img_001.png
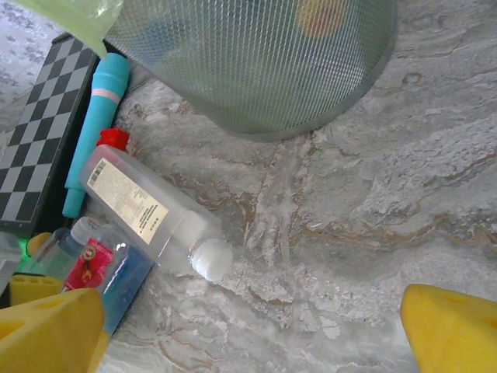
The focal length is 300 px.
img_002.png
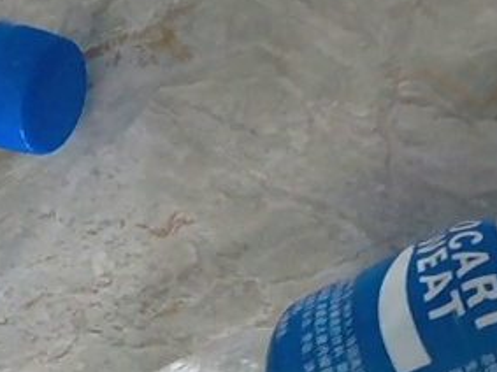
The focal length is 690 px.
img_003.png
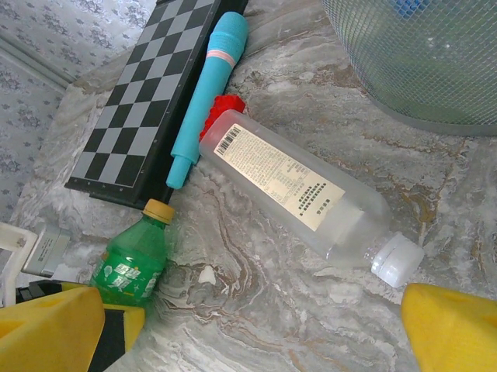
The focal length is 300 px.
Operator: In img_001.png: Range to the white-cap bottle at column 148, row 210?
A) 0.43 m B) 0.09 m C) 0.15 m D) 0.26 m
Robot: D
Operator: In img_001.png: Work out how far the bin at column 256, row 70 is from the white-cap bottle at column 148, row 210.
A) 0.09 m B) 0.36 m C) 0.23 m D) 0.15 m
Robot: D
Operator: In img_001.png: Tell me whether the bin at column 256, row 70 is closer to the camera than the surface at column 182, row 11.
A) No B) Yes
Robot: A
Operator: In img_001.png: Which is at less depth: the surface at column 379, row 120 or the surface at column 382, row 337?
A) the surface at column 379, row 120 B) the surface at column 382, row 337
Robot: B
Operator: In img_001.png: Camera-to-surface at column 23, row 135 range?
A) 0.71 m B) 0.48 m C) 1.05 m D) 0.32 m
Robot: B
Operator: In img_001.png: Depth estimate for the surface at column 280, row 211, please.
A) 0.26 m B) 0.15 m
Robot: A
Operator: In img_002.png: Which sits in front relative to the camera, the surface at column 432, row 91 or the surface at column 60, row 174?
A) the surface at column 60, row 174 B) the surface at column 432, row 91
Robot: B
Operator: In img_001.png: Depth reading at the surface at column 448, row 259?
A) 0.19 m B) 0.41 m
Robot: A
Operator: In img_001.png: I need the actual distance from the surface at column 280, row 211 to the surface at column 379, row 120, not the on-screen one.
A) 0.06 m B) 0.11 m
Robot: B
